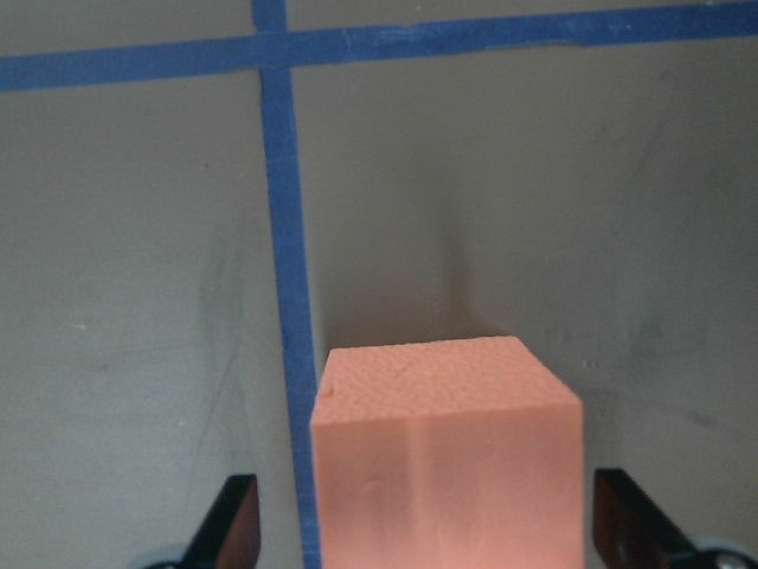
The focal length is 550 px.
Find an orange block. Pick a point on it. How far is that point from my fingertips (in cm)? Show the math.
Where the fingertips would meet: at (423, 486), depth ≈ 16.0 cm
Orange block: at (448, 441), depth ≈ 12.0 cm
Forward = object depth - fingertip depth = 12.0 - 16.0 = -4.0 cm
Right of the fingertips ≈ 0.3 cm
Down from the fingertips ≈ -2.5 cm
Distance = sqrt(forward^2 + right^2 + down^2) = sqrt((-4.0)^2 + 0.3^2 + (-2.5)^2) = 4.7 cm
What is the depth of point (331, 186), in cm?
16.8
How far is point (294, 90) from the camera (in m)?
0.164
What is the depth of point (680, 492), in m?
0.185
